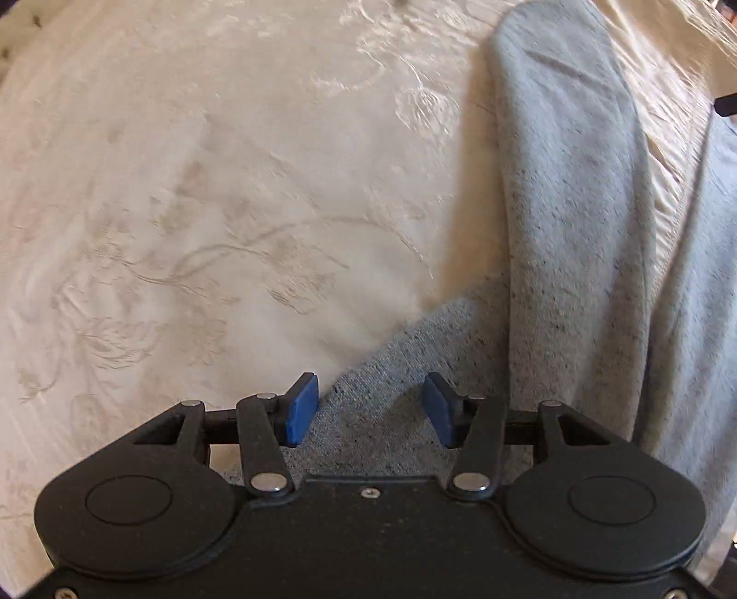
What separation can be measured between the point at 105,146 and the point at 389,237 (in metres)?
0.320

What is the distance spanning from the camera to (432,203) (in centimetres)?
20.4

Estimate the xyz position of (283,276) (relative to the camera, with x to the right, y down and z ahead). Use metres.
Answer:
(-0.054, -0.018, 0.198)

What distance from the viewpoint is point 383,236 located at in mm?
201

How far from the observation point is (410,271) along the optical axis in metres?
0.194

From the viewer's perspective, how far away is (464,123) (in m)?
0.220

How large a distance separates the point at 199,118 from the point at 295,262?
0.181 metres

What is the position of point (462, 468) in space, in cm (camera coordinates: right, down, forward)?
(1.8, 3.4, 6.5)

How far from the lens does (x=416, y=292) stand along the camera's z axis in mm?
190

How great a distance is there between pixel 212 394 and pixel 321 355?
72 millimetres

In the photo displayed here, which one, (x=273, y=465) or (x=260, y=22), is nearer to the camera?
(x=273, y=465)

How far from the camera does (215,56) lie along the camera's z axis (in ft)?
0.882

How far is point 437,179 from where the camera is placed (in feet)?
0.682

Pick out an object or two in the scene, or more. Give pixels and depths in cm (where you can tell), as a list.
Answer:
- leg (575, 207): 17.6 cm
- grey cloth (395, 363)

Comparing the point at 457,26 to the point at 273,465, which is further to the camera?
the point at 457,26

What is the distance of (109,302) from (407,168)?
0.774 feet

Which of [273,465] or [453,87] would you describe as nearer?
[273,465]

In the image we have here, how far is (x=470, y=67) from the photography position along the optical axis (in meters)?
0.242
